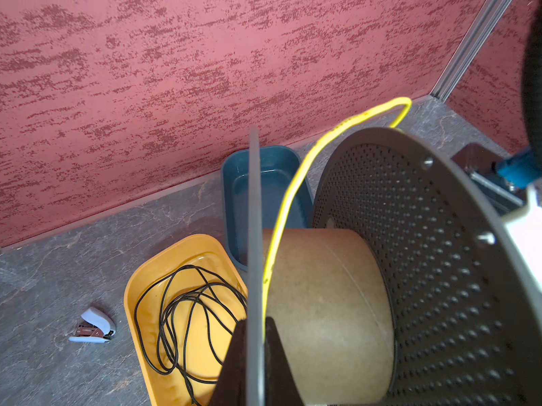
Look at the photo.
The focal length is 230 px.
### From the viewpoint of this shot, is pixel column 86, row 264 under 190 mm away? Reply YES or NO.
NO

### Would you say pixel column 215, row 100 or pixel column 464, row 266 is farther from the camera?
pixel column 215, row 100

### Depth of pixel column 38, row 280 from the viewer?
403 mm

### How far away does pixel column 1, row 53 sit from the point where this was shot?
249 mm

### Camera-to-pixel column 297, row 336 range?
98 mm

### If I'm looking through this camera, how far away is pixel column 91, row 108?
335 mm

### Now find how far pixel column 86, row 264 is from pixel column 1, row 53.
331 mm

